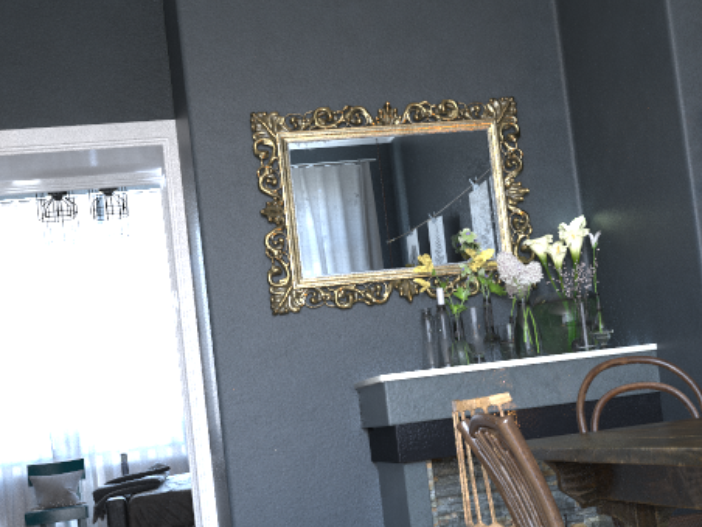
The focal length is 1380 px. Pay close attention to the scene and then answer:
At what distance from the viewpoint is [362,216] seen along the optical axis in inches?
209

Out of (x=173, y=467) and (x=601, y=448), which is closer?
(x=601, y=448)

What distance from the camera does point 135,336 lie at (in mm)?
10755

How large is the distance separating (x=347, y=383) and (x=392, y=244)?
0.56 m

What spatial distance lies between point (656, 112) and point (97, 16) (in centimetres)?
290

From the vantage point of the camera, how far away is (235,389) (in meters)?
5.18

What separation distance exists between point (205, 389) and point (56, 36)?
174 cm

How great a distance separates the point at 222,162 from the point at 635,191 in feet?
5.10

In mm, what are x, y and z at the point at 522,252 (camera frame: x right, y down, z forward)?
(677, -43, 5407)

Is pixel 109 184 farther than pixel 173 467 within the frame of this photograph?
No

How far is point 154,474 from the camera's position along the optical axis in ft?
28.5

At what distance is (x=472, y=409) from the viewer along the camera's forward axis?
3008 mm

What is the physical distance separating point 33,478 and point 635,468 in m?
7.93

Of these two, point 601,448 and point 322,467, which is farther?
point 322,467

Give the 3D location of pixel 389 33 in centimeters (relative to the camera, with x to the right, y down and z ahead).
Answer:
(15, -90, 544)

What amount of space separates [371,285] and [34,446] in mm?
5953

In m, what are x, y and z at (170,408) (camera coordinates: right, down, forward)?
(-1.36, 1.10, 10.72)

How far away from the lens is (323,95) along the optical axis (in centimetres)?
537

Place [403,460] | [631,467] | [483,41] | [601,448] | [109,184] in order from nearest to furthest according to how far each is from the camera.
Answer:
1. [601,448]
2. [631,467]
3. [403,460]
4. [483,41]
5. [109,184]

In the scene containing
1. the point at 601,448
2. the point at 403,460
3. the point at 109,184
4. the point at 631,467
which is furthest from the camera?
the point at 109,184

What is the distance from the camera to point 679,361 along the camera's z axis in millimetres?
4593

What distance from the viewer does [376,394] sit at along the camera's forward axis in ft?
15.8

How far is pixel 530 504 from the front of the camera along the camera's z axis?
236cm
